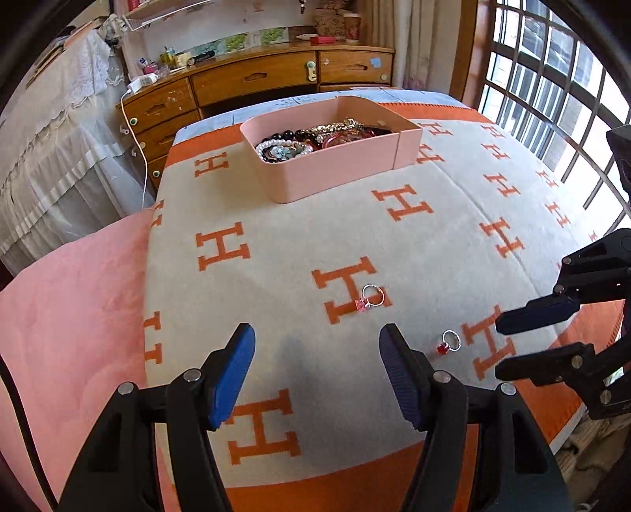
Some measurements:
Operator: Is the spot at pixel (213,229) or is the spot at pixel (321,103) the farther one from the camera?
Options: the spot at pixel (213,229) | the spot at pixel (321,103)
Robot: the spot at pixel (321,103)
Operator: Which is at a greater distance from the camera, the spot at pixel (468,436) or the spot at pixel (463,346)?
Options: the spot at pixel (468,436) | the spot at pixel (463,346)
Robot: the spot at pixel (463,346)
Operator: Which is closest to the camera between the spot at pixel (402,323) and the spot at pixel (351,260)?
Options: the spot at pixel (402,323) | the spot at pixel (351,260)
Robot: the spot at pixel (402,323)
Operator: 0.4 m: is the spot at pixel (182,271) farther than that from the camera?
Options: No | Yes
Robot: No
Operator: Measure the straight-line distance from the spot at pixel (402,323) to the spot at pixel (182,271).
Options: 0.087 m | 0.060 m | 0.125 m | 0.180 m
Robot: 0.180 m
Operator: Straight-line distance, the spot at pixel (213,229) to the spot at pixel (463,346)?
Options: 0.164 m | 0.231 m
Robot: 0.231 m
